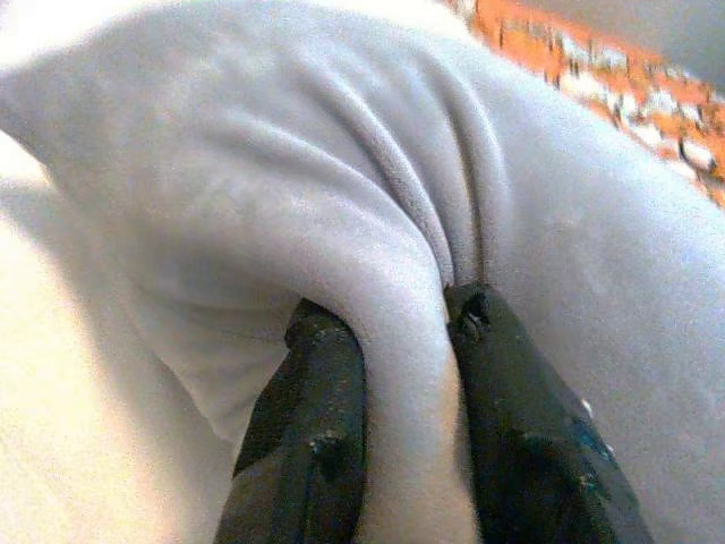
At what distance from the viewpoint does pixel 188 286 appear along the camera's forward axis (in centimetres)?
11.2

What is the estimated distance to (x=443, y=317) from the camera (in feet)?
0.256

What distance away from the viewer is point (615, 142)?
0.401 ft

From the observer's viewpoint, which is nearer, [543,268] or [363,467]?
[363,467]

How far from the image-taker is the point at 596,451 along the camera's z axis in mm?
58

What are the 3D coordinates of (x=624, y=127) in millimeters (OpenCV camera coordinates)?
(374, -211, 676)

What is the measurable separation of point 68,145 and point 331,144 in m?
0.108

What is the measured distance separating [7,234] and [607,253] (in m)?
0.270

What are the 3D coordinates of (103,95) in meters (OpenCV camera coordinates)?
(-0.087, -0.057, 0.149)

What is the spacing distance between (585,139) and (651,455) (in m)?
0.076

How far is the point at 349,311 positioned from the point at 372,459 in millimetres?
23

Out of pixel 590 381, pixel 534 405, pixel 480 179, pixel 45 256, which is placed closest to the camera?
pixel 534 405

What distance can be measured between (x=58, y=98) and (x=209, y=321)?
11.3cm

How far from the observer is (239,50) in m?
0.137

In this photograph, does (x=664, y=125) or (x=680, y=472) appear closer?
(x=680, y=472)

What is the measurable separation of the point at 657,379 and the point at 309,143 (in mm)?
86

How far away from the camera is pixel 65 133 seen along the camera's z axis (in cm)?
15.9

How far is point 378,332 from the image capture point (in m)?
0.072

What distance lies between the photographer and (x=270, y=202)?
0.095m

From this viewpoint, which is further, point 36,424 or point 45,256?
point 45,256

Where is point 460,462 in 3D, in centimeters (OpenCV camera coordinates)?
(1.3, 2.7, 6.6)

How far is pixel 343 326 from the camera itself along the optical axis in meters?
0.076

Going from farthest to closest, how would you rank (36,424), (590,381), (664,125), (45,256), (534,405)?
(664,125)
(45,256)
(36,424)
(590,381)
(534,405)
